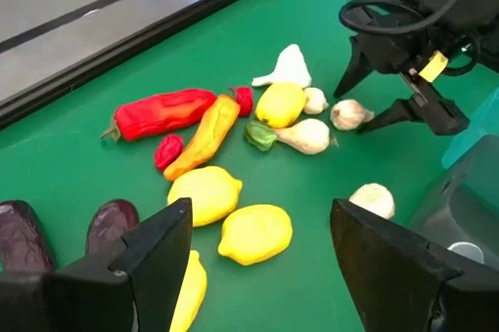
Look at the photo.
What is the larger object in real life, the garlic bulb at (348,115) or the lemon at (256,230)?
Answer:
lemon
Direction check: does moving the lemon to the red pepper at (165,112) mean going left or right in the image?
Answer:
left
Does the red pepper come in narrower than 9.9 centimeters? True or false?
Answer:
true
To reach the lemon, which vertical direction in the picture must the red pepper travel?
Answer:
down
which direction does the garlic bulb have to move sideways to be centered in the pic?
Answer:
left
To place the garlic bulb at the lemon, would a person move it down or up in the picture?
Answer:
down
